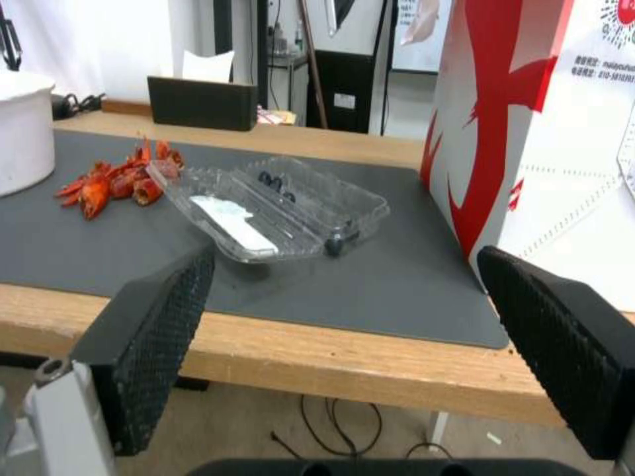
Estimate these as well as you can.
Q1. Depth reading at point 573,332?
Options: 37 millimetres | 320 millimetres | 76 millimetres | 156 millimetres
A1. 76 millimetres

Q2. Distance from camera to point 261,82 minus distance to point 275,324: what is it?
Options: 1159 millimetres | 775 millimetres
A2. 1159 millimetres

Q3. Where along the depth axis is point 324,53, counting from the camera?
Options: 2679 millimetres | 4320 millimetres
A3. 2679 millimetres

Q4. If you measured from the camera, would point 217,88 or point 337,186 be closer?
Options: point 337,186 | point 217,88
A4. point 337,186

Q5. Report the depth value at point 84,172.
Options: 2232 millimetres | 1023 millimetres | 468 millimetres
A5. 468 millimetres

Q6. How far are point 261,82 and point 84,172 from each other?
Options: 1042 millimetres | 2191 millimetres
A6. 1042 millimetres

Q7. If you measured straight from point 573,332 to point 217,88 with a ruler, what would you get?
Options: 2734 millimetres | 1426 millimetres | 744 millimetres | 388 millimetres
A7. 744 millimetres

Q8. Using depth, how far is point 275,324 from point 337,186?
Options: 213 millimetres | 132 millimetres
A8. 213 millimetres

